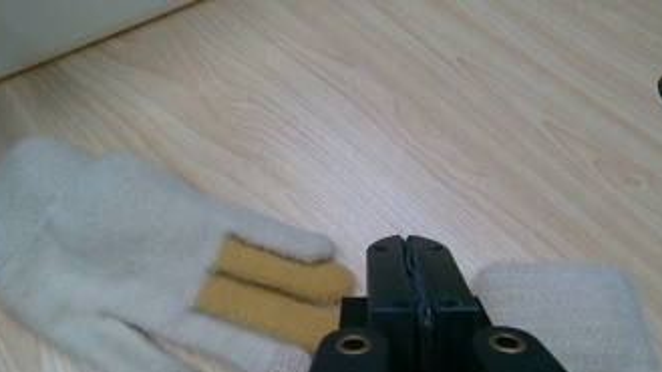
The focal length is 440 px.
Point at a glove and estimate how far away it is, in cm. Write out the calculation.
Position in the image: (121, 258)
Edge pixels: (98, 367), (177, 182)
Size in the image = √((177 - 98)² + (367 - 182)²) = 201 px
True size ≈ 9.2 cm
Distance = focal length · true size / size in the image = 440 · 9.2 / 201 = 20.1 cm
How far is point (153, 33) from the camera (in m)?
0.305
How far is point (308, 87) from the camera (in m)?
0.281
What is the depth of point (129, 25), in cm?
30.1
